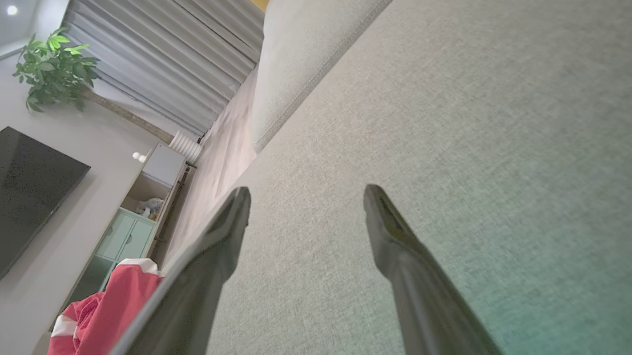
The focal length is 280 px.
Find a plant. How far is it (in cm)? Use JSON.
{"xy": [53, 66], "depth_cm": 265.3}
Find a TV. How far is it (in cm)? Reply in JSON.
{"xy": [0, 201], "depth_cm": 192.9}
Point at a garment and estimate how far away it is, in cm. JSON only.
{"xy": [103, 309], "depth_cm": 38.5}
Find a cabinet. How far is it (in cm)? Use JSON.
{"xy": [132, 229], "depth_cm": 221.0}
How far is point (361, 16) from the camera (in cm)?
51.8
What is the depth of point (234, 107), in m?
3.25
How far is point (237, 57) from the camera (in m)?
3.54
